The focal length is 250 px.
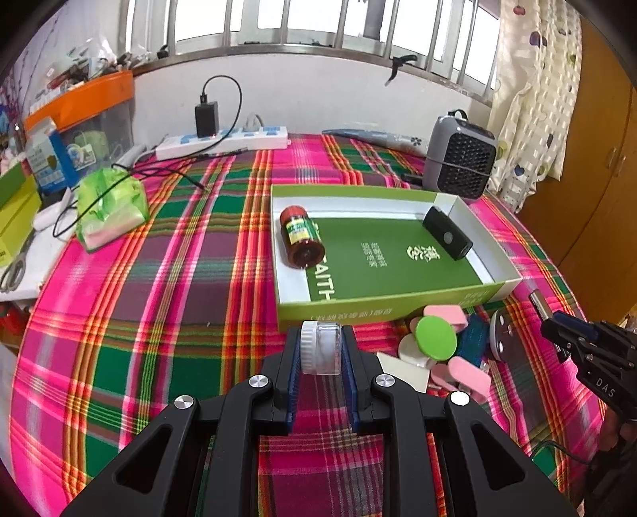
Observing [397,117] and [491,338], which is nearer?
[491,338]

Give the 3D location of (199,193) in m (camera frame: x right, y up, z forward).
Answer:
(-0.153, 0.100, 0.281)

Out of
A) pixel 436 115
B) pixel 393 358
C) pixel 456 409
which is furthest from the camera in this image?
pixel 436 115

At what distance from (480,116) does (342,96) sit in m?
0.515

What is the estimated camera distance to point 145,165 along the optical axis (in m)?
0.344

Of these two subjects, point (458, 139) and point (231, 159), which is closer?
point (458, 139)

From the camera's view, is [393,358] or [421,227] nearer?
[393,358]

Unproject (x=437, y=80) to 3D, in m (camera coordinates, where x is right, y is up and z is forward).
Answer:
(0.356, 0.567, 0.500)

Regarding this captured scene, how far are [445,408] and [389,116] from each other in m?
0.728

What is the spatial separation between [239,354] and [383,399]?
11.1cm

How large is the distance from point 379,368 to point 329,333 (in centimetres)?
3.0

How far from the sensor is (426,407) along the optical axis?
2.58 inches

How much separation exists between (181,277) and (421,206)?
279 millimetres

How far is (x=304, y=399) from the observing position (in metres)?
0.138

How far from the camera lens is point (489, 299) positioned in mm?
199

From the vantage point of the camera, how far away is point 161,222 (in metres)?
0.236

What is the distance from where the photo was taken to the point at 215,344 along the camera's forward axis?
15.5cm

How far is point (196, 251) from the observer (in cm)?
21.2

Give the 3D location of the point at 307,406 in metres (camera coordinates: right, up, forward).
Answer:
(-0.006, -0.084, 0.136)

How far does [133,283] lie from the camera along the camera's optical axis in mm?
178

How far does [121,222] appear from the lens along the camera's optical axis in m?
0.203

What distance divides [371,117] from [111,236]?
66.2 cm

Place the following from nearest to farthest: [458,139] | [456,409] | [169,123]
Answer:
[456,409], [458,139], [169,123]
